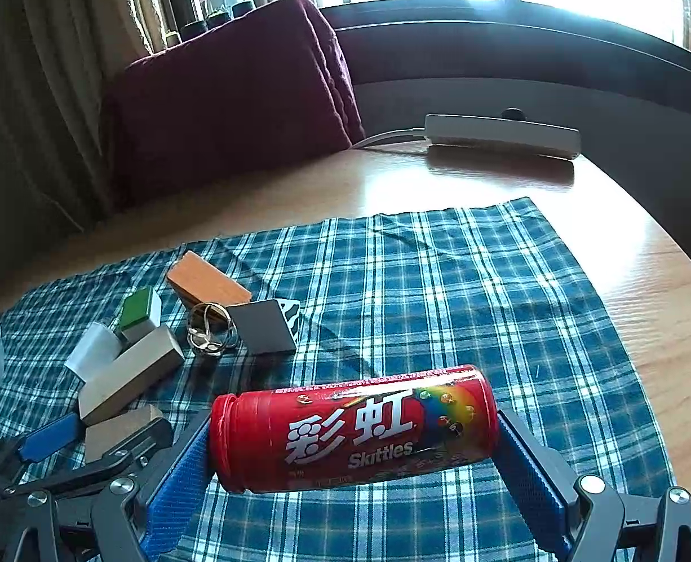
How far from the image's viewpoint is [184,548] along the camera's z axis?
0.117 m

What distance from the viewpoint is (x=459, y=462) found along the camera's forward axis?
9.0cm

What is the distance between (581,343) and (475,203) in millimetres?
167

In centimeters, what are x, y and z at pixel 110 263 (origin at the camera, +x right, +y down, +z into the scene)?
(-27.9, -2.8, 34.6)

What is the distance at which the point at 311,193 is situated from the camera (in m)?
0.358

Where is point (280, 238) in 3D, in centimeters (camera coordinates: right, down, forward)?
(-5.7, -3.8, 29.9)

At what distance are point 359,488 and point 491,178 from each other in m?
0.313

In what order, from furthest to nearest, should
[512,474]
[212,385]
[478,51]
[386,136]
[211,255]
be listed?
[478,51] > [386,136] > [211,255] > [212,385] > [512,474]

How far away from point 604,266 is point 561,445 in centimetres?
15.4

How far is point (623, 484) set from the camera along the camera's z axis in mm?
100

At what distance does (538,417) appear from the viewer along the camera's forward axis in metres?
0.140

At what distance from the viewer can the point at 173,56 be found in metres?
0.413

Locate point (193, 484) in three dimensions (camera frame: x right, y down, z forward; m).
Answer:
(-0.044, 0.057, 0.080)

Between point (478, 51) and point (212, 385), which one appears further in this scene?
point (478, 51)

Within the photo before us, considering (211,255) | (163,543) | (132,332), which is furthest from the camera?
(211,255)

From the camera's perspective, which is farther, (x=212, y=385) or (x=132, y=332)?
(x=132, y=332)

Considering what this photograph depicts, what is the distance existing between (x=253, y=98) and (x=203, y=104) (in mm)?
86

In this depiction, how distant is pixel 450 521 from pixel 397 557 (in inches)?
1.07

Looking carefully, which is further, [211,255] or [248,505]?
[211,255]

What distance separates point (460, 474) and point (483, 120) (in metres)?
0.366

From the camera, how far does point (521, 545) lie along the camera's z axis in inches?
3.86

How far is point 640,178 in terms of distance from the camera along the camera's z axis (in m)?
0.549

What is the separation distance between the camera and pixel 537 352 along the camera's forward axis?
0.166 meters
